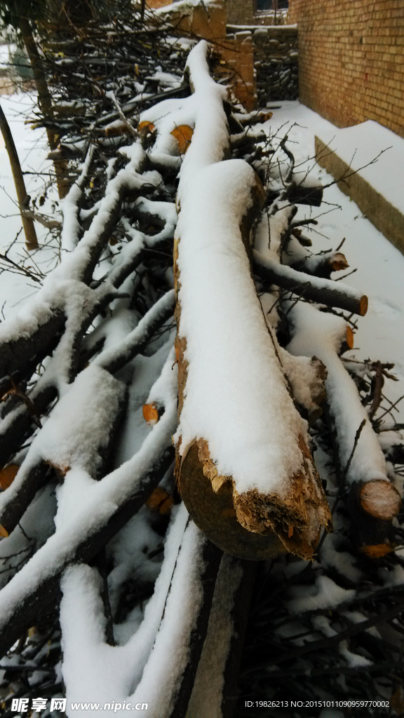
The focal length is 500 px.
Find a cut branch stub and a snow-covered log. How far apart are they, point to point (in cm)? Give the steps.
Cut branch stub: pixel (311, 286), depth ≈ 143.7 cm
Snow-covered log: pixel (233, 362), depth ≈ 84.5 cm
Offset across the image ≈ 34.0 cm
Depth offset = 143.7 - 84.5 = 59.2 cm
Total distance = sqrt(offset across the image^2 + depth offset^2) = sqrt(34.0^2 + 59.2^2) = 68.3 cm
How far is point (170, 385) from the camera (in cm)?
118.0
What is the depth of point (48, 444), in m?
1.105
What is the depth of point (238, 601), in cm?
95.5
